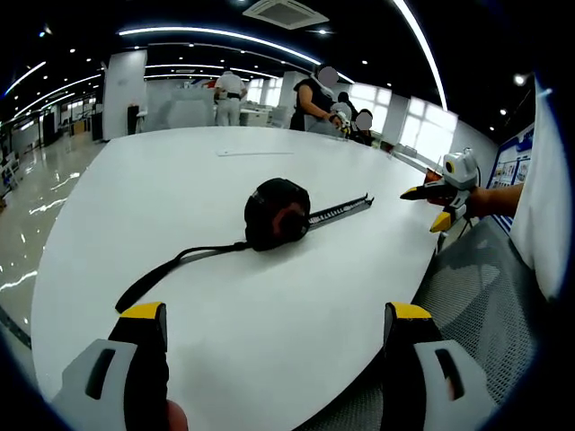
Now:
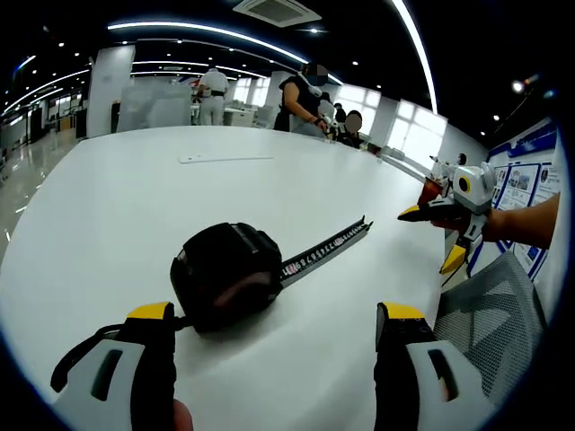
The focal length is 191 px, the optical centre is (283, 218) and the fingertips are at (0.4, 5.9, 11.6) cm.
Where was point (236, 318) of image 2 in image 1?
[280, 241]
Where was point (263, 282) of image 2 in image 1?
[300, 213]
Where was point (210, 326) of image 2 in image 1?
[264, 245]
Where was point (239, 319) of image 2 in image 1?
[282, 243]
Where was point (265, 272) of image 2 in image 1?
[301, 206]
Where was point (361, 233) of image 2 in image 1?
[364, 206]
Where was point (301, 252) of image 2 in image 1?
[320, 210]
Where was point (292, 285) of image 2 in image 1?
[315, 230]
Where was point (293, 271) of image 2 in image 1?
[315, 221]
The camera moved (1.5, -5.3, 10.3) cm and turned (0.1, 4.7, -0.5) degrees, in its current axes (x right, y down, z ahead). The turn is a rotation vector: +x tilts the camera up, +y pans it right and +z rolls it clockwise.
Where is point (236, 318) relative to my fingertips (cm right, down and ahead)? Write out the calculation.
Same point in image 1: (280, 241)
Lens distortion: too large to triangulate
Estimated depth ≈ 14.2 cm
Right of the camera ≈ -4.0 cm
Down from the camera ≈ 8.5 cm
Offset = (right, down, depth) − fingertips = (-4.0, 8.5, 14.2) − (0.4, 5.9, 11.6) = (-4.4, 2.6, 2.6) cm
Would the fingertips close on that exact spot? no
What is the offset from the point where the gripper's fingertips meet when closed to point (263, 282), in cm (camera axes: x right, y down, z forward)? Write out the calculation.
Same point in image 1: (300, 213)
Lens distortion: small
With the camera's turn undone = (300, 213) rotated by (-0.1, -4.7, 0.5) degrees = (284, 213)
Parallax in y = 213 − 282 = -69 px
Pixels from centre = 213 − 218 = -5 px
Depth = (focal length × move down − pixels from centre × move ahead) / parallax = (191 × (-5.3) − (-5) × 10.3) / (-69) = (-1012.3 − (-51.5)) / (-69) = -960.8 / (-69) = 13.9 cm
Right of the camera ≈ -1.5 cm
Down from the camera ≈ 4.9 cm
Offset = (right, down, depth) − fingertips = (-1.5, 4.9, 13.9) − (0.4, 5.9, 11.6) = (-1.9, -1.0, 2.3) cm
Would the fingertips close on that exact spot? no
